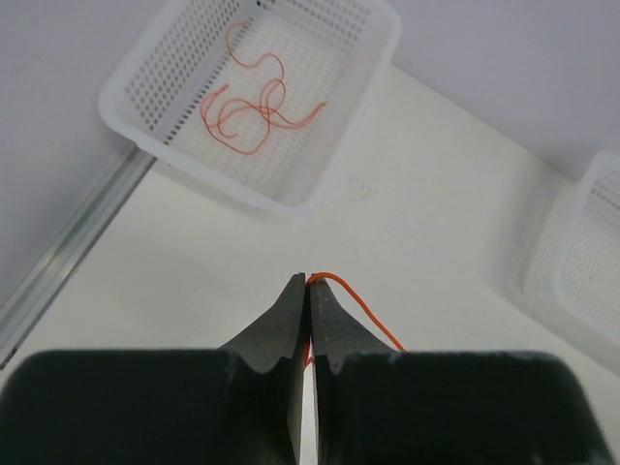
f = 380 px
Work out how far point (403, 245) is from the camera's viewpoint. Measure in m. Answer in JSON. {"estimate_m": 0.558}
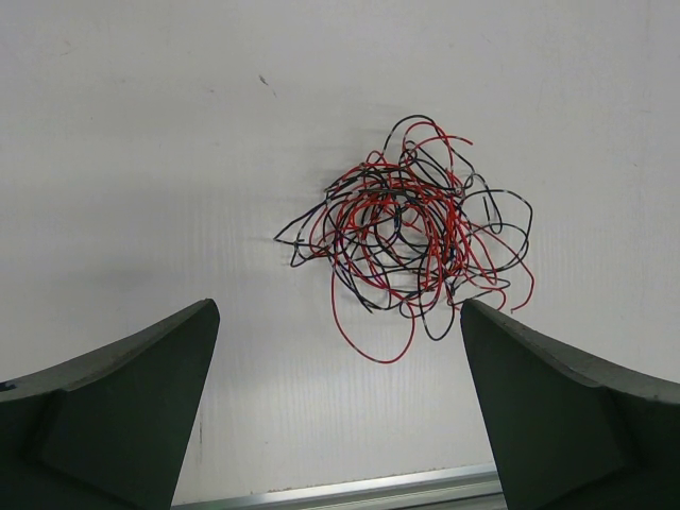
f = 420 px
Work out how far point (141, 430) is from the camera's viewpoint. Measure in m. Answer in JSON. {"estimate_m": 0.095}
